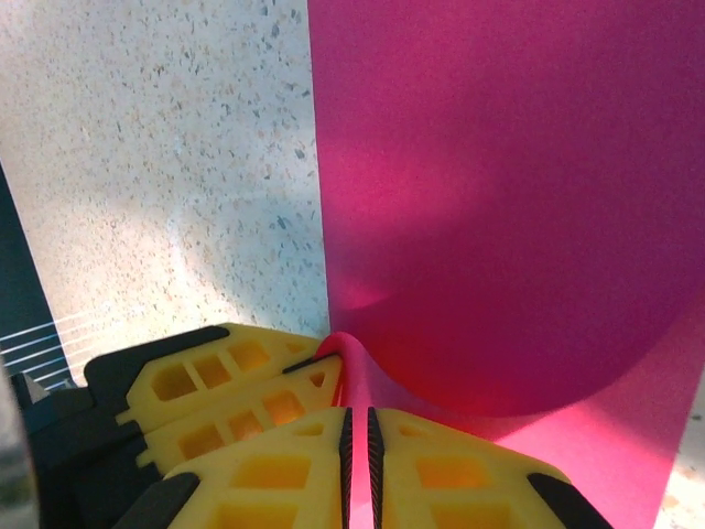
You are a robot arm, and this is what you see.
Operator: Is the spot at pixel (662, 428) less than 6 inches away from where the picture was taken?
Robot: yes
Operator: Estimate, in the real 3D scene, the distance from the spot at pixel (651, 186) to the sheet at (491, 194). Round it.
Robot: 1 inch
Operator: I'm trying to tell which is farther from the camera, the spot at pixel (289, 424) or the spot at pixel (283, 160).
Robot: the spot at pixel (283, 160)
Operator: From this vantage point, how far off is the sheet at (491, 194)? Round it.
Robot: 4 inches
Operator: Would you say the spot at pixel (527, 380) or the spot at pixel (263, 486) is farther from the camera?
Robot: the spot at pixel (527, 380)
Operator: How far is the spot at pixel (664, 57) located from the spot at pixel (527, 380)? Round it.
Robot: 3 inches
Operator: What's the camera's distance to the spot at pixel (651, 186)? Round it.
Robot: 3 inches
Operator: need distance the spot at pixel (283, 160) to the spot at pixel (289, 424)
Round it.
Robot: 3 inches
